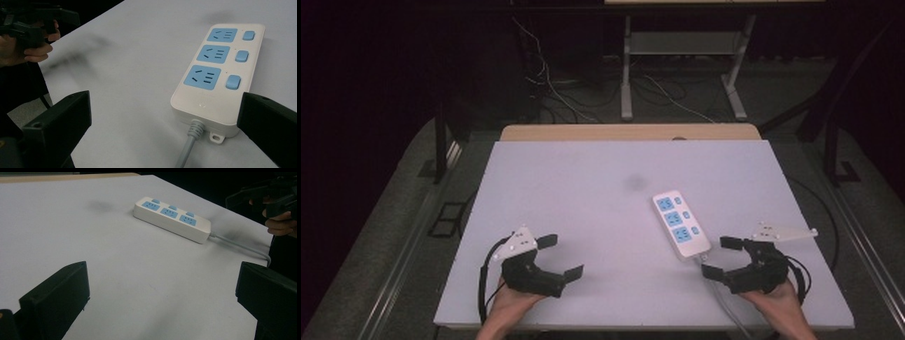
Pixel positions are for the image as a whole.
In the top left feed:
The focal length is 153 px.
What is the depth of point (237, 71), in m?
0.16
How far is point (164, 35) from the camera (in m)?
0.32
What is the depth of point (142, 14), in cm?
42.4
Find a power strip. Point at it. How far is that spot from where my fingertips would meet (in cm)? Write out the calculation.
Where the fingertips would meet: pixel (160, 95), depth ~ 11.2 cm
Power strip: pixel (214, 76), depth ~ 16.9 cm
Forward = object depth - fingertip depth = 16.9 - 11.2 = 5.7 cm
Right of the fingertips ~ 6.5 cm
Down from the fingertips ~ -1.7 cm
Distance = sqrt(forward**2 + right**2 + down**2) = sqrt(5.7**2 + 6.5**2 + (-1.7)**2) = 8.8 cm
